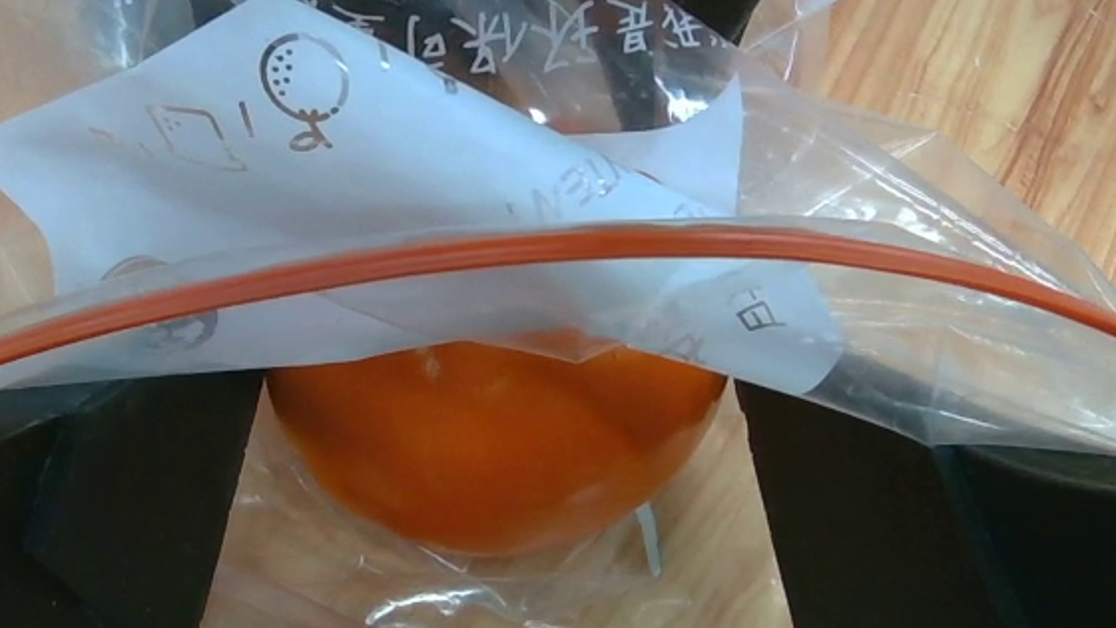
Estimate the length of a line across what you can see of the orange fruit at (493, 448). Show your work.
Real size: about 6.2 cm
Edge pixels: (308, 469), (706, 425)
Size in the image = sqrt((706 - 308)^2 + (469 - 425)^2) = 400 px
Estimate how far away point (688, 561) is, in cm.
16.3
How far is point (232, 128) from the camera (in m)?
0.080
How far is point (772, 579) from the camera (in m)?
0.163
